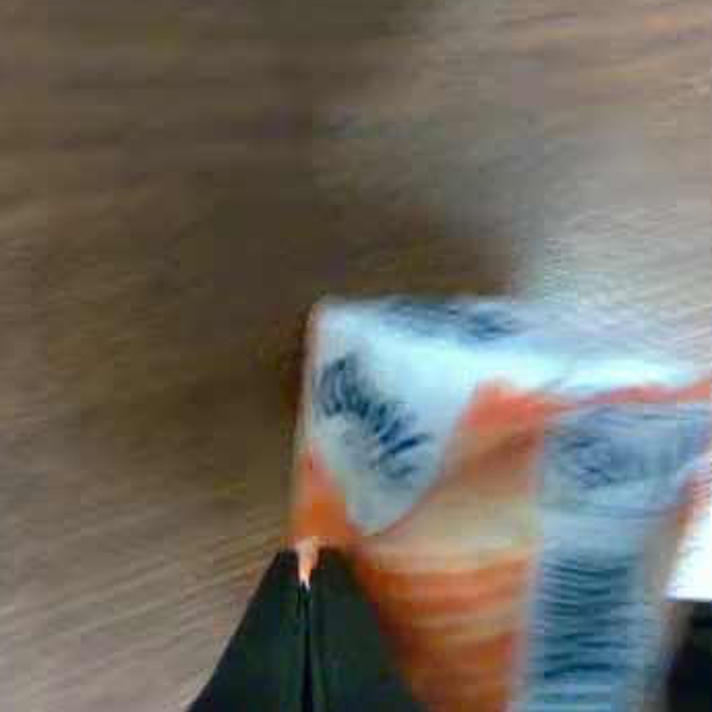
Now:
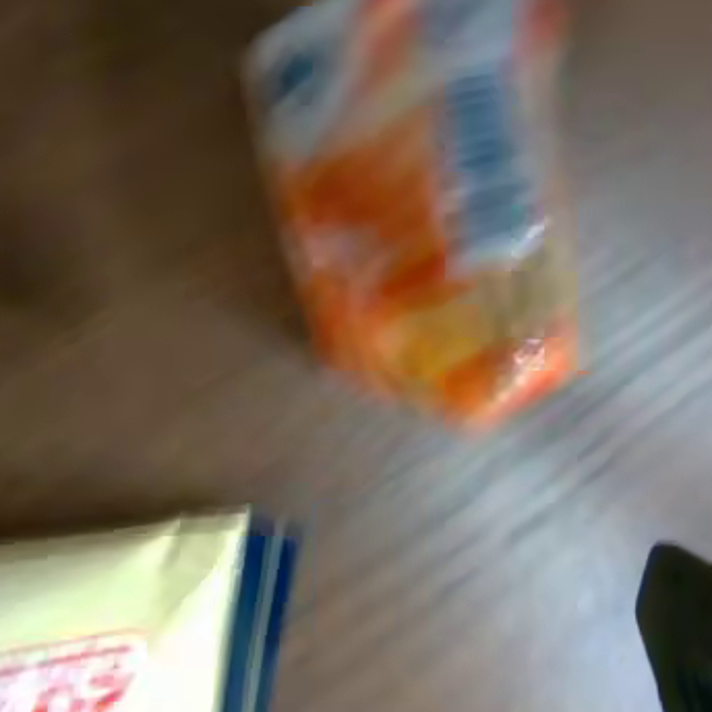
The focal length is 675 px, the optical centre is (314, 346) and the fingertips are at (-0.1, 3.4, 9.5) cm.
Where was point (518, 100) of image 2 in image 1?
[639, 602]
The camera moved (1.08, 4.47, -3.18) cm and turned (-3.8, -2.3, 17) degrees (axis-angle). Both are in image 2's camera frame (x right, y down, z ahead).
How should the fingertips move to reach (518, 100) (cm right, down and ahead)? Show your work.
Match in image 1: (639, 602)
Lens distortion: small
Without the rotation = (639, 602) rotated by (3.8, 2.3, -17) degrees = (721, 448)
Parallax in y = 448 − 100 = 348 px
Pixels from centre = 448 − 346 = 102 px
Depth = (focal length × move down − pixels from centre × move ahead) ÷ parallax = (675 × 4.47 − 102 × (-3.18)) ÷ 348 = (3017.25 − (-324.36)) ÷ 348 = 3341.61 ÷ 348 = 9.6 cm
Right of the camera = (x − centre x) × depth ÷ focal length = (518 − 314) × 9.6 ÷ 675 = 2.9 cm
Down from the camera = (y − centre y) × depth ÷ focal length = (100 − 346) × 9.6 ÷ 675 = -3.5 cm
Offset = (right, down, depth) − fingertips = (2.9, -3.5, 9.6) − (-0.1, 3.4, 9.5) = (3.0, -6.9, 0.1) cm
Would closing now pinch that exact spot? no
